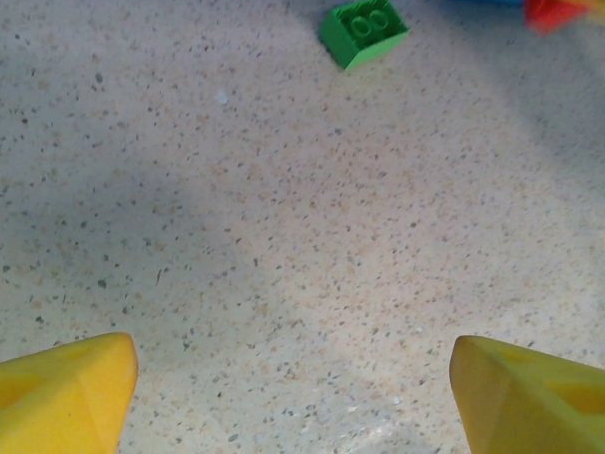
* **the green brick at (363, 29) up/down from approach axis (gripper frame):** Up: 65 millimeters.
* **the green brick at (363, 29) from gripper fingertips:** 219 millimeters.
